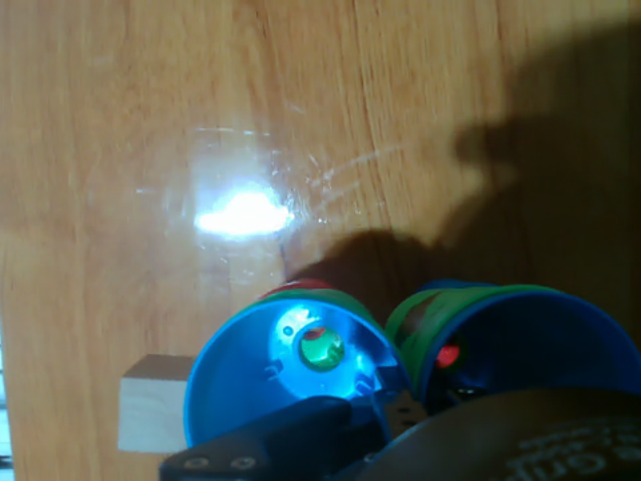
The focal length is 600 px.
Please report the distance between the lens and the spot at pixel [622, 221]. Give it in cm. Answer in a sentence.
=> It's roughly 41.4 centimeters from the lens.
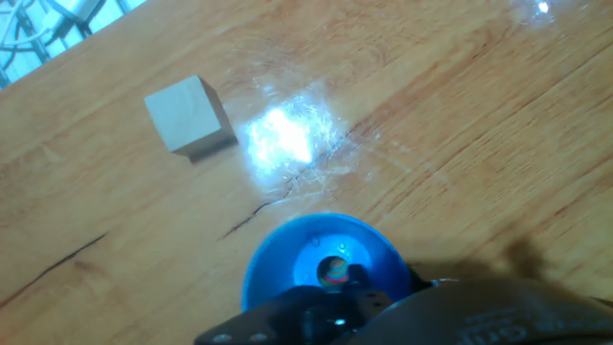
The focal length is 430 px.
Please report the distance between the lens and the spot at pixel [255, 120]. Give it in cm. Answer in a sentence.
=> It's roughly 39.6 centimeters from the lens.
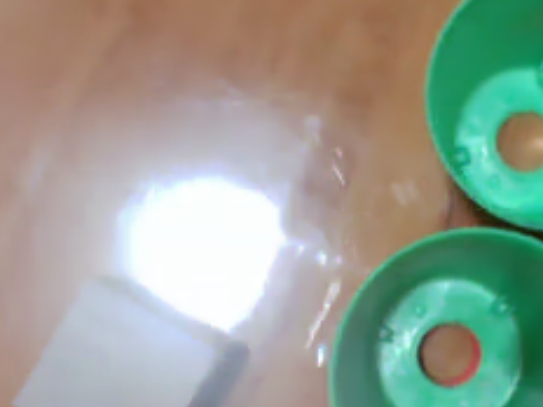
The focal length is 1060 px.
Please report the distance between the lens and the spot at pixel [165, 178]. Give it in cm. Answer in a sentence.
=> It's roughly 39.4 centimeters from the lens.
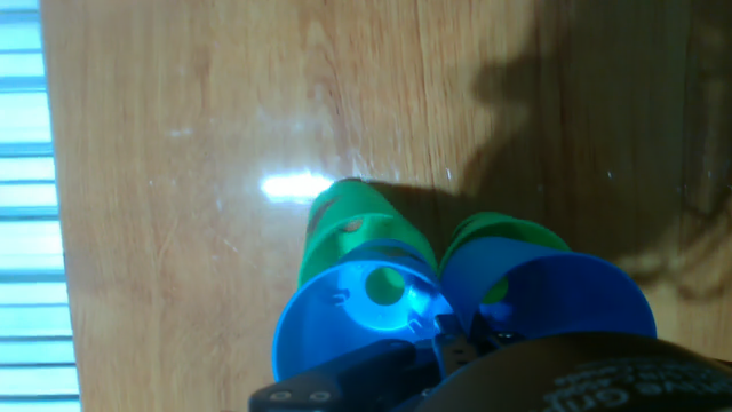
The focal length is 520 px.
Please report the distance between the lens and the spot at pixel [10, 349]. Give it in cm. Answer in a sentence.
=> It's roughly 38.5 centimeters from the lens.
